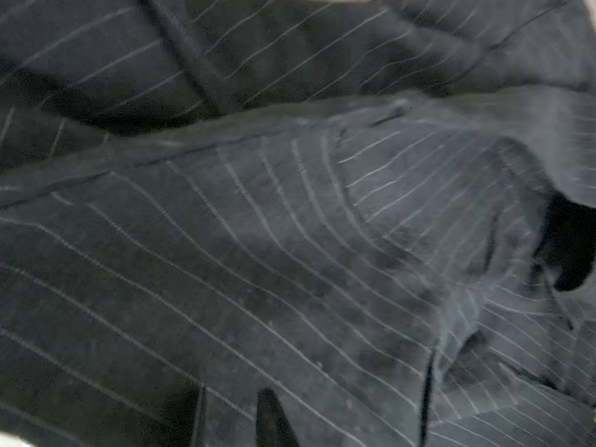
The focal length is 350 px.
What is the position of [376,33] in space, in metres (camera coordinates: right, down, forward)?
(0.033, -0.079, 0.163)

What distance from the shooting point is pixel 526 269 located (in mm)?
294

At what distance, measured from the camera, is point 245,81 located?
134 millimetres

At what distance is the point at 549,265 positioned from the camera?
30.9 cm

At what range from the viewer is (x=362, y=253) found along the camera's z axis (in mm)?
170

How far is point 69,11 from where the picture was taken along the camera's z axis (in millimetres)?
92

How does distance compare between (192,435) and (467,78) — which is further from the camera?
(467,78)

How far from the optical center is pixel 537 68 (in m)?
0.24

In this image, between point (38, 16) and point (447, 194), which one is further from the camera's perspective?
point (447, 194)

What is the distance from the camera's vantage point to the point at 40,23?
89 millimetres

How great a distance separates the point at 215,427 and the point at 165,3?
127 millimetres

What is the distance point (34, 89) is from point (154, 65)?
0.04 metres

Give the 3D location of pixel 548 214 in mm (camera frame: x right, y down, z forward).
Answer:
(180, -7, 300)

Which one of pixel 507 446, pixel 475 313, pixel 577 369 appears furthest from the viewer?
pixel 577 369

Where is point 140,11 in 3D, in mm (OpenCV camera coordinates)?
(-51, -64, 104)

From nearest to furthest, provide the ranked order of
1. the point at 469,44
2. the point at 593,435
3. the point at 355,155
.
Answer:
1. the point at 355,155
2. the point at 469,44
3. the point at 593,435

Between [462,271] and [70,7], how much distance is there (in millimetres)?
223

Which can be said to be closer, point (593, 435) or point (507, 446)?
point (507, 446)

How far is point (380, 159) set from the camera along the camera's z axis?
0.17m

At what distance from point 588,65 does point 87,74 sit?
0.33 m

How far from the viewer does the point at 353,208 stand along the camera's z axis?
6.63 inches

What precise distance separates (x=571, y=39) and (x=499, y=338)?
20.1cm

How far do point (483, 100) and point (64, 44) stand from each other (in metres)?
0.19
